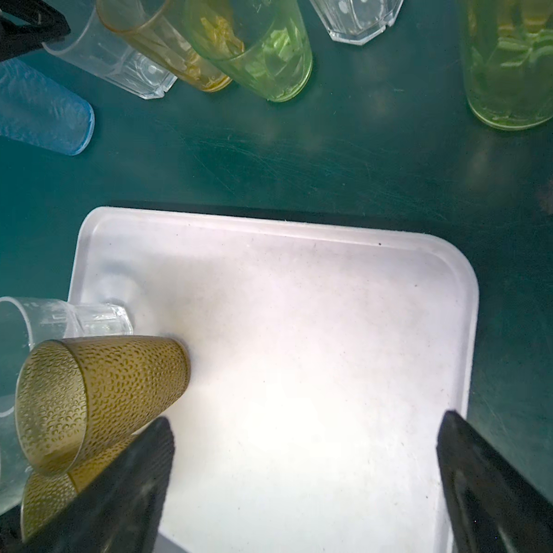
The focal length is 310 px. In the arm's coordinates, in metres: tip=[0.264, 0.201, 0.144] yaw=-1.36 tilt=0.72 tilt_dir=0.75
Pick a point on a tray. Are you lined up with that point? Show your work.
Tray: pixel (321, 321)
Spot straight below the gripper: (372, 358)
Error right in the image ≈ -0.037 m
Error up in the image ≈ 0.023 m
Image right, in the arm's axes = (cos(yaw), sin(yaw)) = (cos(-1.36), sin(-1.36)) = (0.209, -0.978)
Image up, in the arm's axes = (-sin(yaw), cos(yaw)) = (0.978, 0.209)
Move = error right × image right + error up × image up = -0.037 × (0.209, -0.978) + 0.023 × (0.978, 0.209) = (0.015, 0.041) m
Goal = tip + move = (0.264, 0.201) + (0.015, 0.041) = (0.279, 0.242) m
Length of the move = √(0.015² + 0.041²) = 0.044 m
Lined up (within 0.02 m)? 0.044 ≥ 0.02, so no
